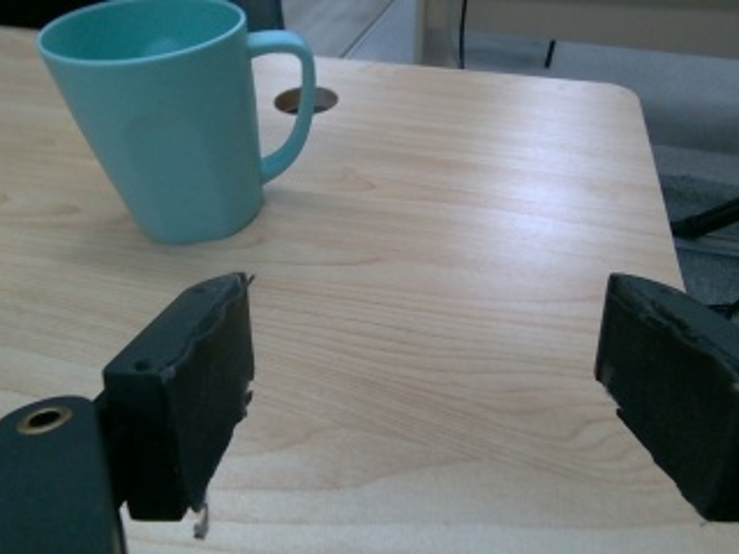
Q1. What is the distance between the camera and the mug @ (174,128)? Report lengths in millimeters. Leave out the unit.
A1. 218

Q2. What distance is the spot at pixel (88,395) from the camera at? Report lengths in millimeters. Leave out the unit.
A2. 205

Q3. depth of the spot at pixel (578,192)
Report lengths in millimeters. Leave out the unit.
A3. 294

Q4. So how far away from us is the spot at pixel (243,308) in this picture? Report lengths in millimeters. Leave out the unit.
A4. 94

Q5. which one is more distant the spot at pixel (580,169) or the spot at pixel (677,342)
A5. spot at pixel (580,169)

Q6. Kindly provide the distance between the spot at pixel (580,169) and the mug @ (174,128). Report lengths in millimeters. Leave out the unit.
A6. 236

Q7. Does the gap between the lens and the spot at pixel (626,305) exceed 40 mm?
A7. Yep

Q8. please estimate depth for the spot at pixel (680,474)
Report lengths in millimeters. Leave out the unit.
A8. 74

